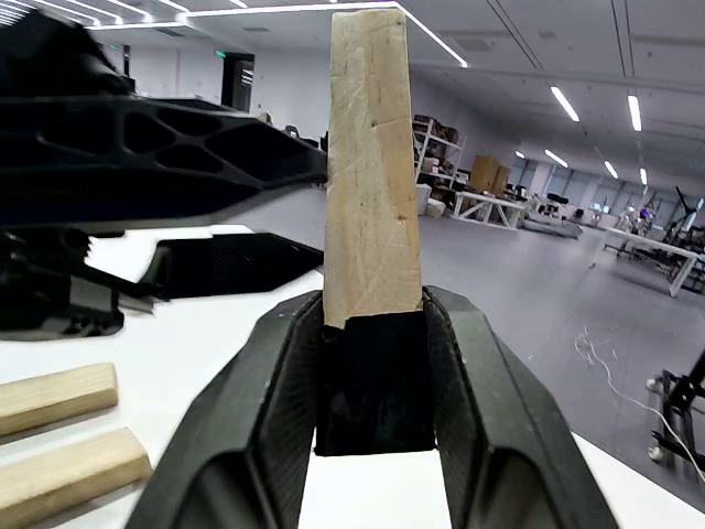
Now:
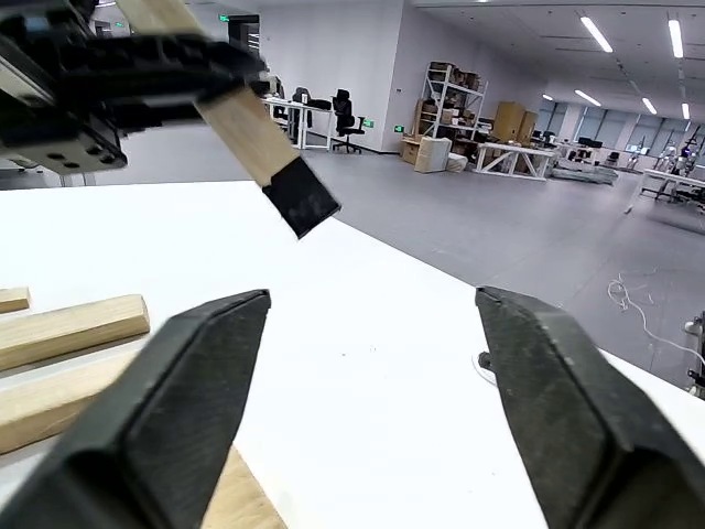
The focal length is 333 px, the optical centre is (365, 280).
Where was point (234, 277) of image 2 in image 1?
[212, 337]
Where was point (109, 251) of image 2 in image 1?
hidden
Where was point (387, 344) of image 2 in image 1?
hidden
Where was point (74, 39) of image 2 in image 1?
moved
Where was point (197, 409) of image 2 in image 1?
on the gripper
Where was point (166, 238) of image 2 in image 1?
hidden
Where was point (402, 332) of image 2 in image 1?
hidden
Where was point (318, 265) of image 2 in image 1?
hidden
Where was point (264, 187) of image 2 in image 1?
moved
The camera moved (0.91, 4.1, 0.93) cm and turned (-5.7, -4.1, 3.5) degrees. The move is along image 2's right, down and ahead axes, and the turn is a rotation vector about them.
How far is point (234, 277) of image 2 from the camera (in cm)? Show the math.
In image 1: (212, 337)
Lens distortion: small
Without the rotation = (212, 337) rotated by (5.7, 4.1, -3.5) degrees = (244, 310)
Parallax in y = 310 - 277 = 33 px
Pixels from centre = 310 - 280 = 30 px
Depth = (focal length · move down - pixels from centre · move ahead) / parallax = (333 · 4.1 - 30 · 0.93) / 33 = (1365.3 - 27.9) / 33 = 1337.4 / 33 = 40.5 cm
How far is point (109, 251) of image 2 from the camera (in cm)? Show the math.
In image 1: hidden, so can't triangulate
Depth ≈ 41.3 cm
